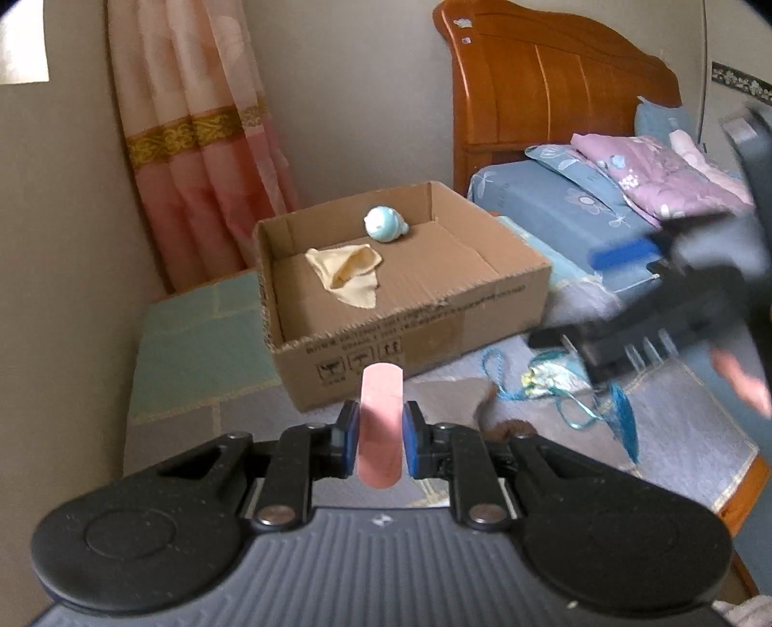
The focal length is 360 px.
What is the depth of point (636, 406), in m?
0.262
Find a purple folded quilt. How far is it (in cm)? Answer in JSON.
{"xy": [666, 169], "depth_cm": 81.4}
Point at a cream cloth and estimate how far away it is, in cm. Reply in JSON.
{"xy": [348, 271], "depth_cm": 40.1}
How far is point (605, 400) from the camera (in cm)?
27.3
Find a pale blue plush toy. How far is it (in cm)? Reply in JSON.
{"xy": [384, 224], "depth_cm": 44.3}
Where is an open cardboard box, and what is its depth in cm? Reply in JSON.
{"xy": [410, 318], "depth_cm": 27.1}
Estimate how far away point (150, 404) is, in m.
0.307
